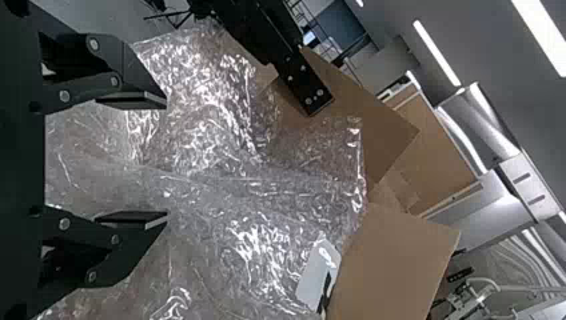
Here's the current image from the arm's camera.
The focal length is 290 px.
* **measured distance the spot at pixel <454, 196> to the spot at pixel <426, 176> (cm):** 39
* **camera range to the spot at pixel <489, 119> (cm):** 372
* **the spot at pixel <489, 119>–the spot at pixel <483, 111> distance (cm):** 13
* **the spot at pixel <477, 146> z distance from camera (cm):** 378
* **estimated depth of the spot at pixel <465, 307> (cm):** 281
